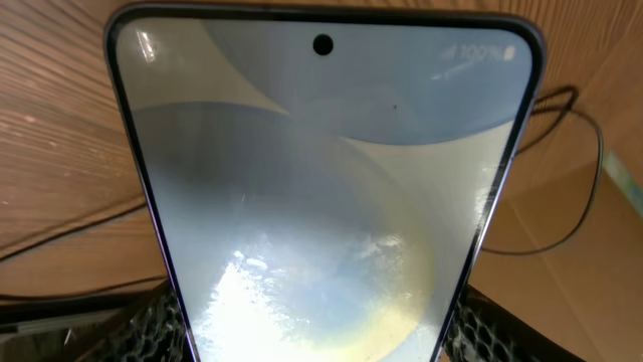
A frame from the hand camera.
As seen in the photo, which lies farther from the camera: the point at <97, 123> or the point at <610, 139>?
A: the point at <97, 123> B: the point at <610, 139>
B
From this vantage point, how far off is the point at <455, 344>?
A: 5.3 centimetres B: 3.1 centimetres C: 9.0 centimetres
C
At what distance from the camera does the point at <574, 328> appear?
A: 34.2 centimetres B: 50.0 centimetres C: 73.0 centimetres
C
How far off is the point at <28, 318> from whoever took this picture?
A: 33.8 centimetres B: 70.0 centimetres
A
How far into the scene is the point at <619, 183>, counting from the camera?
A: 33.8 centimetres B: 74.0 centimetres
B
